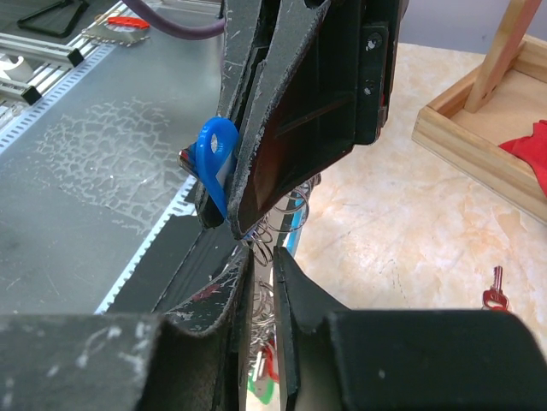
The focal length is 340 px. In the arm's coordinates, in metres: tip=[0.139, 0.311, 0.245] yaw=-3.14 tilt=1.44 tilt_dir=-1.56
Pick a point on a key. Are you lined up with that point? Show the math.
Key: at (494, 300)
Going straight down, the gripper lands at: (264, 253)
Error right in the image ≈ 0.219 m
Error up in the image ≈ 0.044 m, ignoring height (the point only appears below the landing spot because of the viewpoint)
Image right, in the arm's axes = (cos(yaw), sin(yaw)) = (cos(-3.14), sin(-3.14)) = (-1.000, -0.002)
Image up, in the arm's axes = (-sin(yaw), cos(yaw)) = (0.002, -1.000)
Move = error right × image right + error up × image up = 0.219 × (-1.000, -0.002) + 0.044 × (0.002, -1.000) = (-0.219, -0.044) m
Target = tip + move = (0.139, 0.311) + (-0.219, -0.044) = (-0.080, 0.267) m
Distance to move = √((-0.219)² + (-0.044)²) = 0.223 m
Lined up (within 0.02 m)? 0.223 ≥ 0.02, so no
